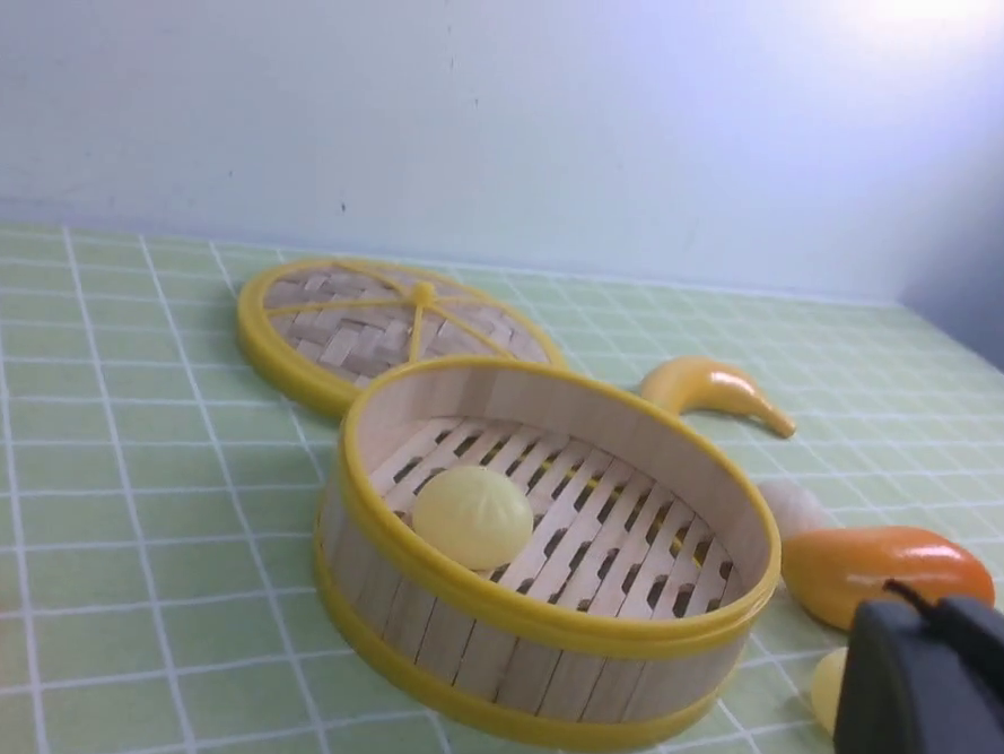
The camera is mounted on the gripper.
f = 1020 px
Input: In a 1x2 grid whose cells are indexed by decreasing x, which cell contains the banana, column 1 or column 0?
Output: column 0
Input: Which side of the image is free of the orange mango, left or right?
Output: left
